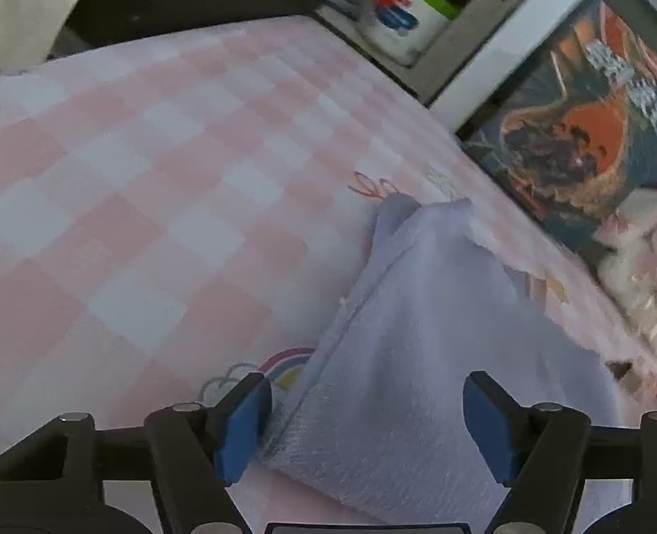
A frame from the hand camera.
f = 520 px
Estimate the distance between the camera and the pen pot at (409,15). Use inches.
Around 21.4 in

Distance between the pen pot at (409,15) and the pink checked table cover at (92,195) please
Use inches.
Around 19.1 in

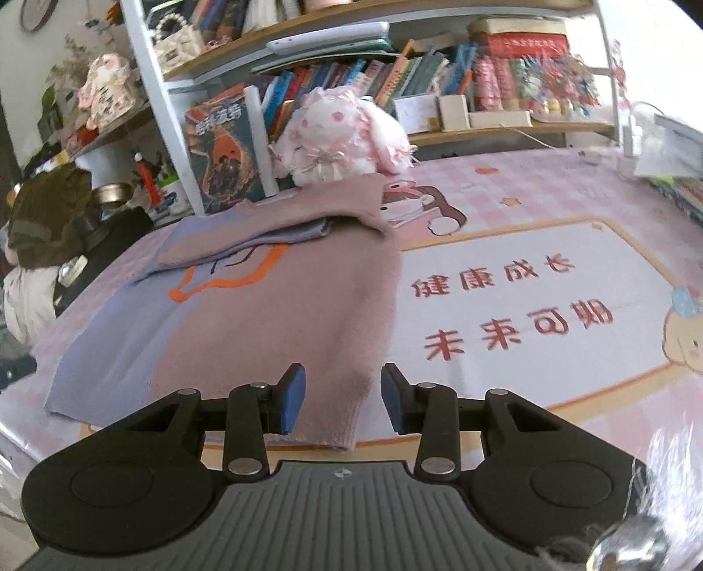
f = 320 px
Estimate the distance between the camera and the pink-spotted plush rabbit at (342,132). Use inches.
Around 18.7 in

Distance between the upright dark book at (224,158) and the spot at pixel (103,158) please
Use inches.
Around 23.0 in

